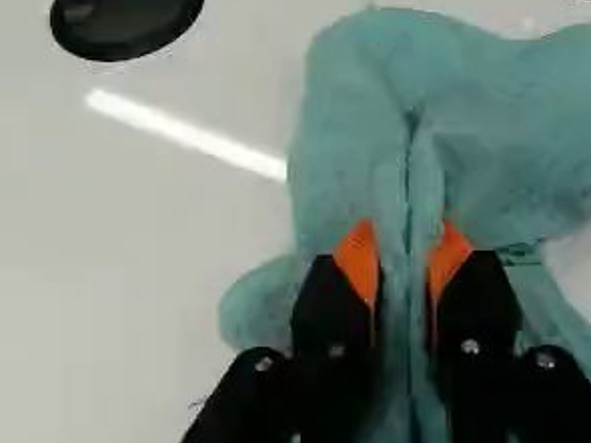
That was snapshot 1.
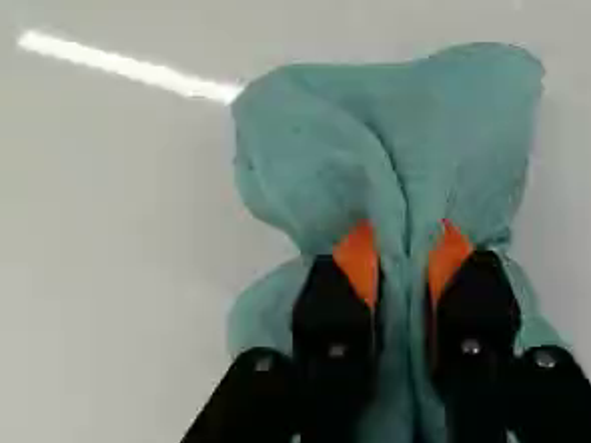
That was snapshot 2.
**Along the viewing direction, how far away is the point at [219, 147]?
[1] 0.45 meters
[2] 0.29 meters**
[2]

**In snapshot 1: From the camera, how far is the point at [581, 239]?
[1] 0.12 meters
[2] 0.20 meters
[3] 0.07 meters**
[2]

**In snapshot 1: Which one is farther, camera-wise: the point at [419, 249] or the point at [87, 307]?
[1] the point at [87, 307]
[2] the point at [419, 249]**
[1]

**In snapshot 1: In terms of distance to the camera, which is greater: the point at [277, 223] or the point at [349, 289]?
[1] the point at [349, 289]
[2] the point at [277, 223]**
[2]

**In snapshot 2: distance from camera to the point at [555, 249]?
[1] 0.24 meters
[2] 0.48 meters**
[1]

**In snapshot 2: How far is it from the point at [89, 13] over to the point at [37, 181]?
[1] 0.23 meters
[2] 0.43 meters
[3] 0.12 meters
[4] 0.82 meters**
[3]

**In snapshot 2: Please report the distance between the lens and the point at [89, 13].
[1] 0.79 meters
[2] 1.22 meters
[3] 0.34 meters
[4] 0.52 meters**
[3]

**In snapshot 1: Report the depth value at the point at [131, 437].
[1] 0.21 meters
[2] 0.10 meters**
[1]

